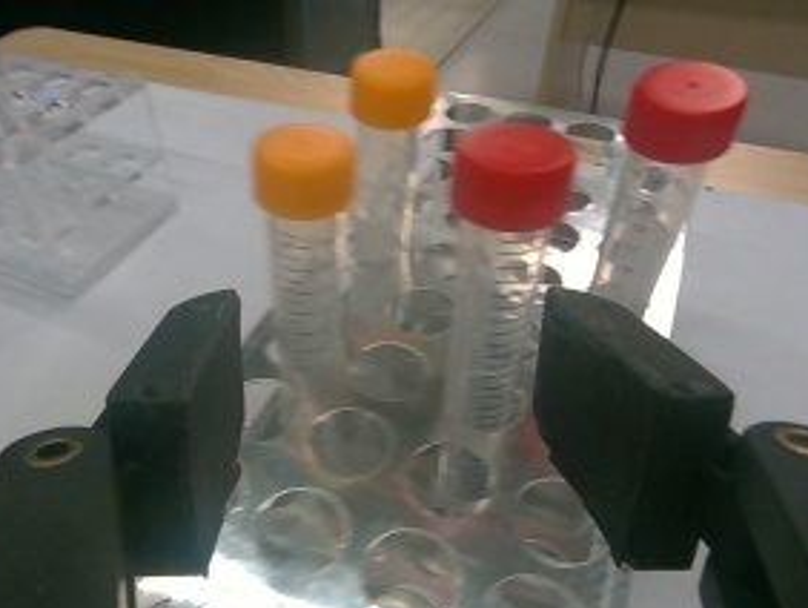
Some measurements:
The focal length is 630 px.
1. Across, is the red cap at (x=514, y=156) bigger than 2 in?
no
